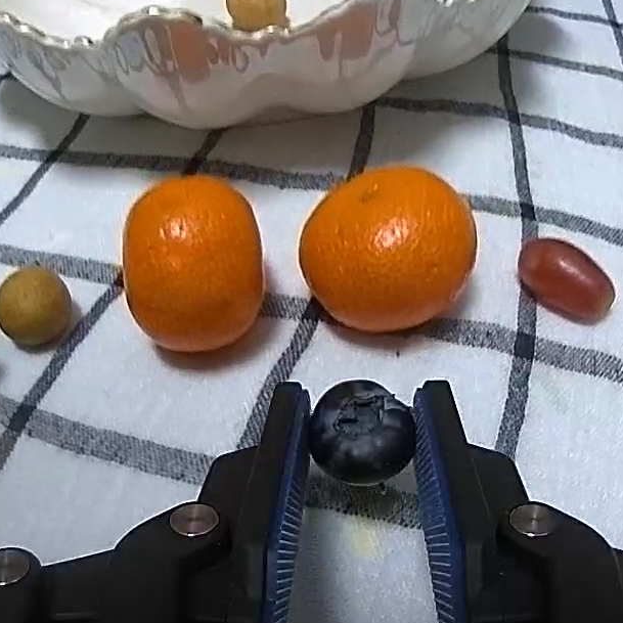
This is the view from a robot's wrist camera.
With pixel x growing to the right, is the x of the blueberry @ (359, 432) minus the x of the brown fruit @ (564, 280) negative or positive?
Negative
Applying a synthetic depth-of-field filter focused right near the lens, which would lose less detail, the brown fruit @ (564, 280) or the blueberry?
The blueberry
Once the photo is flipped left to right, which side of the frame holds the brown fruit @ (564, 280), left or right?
Left
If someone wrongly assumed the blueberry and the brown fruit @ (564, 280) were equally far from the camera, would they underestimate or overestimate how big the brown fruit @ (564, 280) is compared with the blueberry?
Underestimate
